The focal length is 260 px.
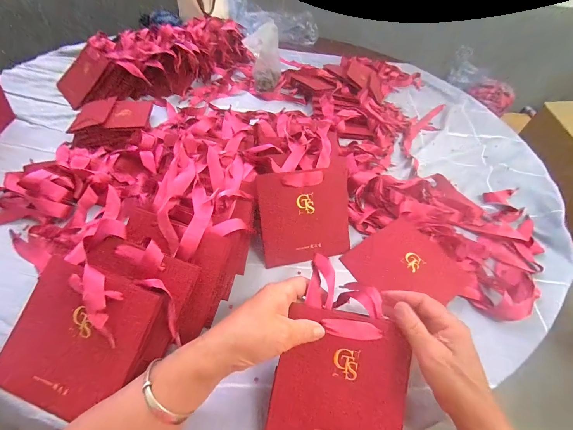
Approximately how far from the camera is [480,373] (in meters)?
0.246

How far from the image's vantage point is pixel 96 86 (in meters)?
0.628

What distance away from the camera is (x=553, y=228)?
0.502 metres

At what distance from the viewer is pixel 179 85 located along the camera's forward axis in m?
0.716

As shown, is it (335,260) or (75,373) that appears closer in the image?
(75,373)

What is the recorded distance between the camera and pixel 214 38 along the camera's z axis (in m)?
0.848

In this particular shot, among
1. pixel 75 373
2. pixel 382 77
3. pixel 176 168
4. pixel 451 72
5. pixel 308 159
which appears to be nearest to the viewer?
pixel 75 373

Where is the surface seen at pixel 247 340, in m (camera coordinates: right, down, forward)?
(-0.033, 0.107, 0.221)

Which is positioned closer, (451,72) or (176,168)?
(176,168)

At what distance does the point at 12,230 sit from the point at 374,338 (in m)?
0.528

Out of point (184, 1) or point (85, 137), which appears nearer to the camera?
point (85, 137)

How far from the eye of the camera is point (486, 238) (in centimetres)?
46.2

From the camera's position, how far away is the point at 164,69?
0.670m

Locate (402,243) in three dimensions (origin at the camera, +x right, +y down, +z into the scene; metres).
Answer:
(0.190, 0.046, 0.425)

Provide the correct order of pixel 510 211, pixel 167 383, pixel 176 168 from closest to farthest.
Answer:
pixel 167 383, pixel 176 168, pixel 510 211

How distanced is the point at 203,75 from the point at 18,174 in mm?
518

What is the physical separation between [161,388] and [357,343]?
0.619 ft

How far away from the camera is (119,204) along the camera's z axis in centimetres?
41.3

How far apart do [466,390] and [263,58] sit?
79.4 centimetres

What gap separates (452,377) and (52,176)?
0.585 meters

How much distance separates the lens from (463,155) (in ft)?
2.172

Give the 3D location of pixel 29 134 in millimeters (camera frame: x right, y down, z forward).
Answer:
(-598, -187, 603)

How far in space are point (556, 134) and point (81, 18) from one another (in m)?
2.228
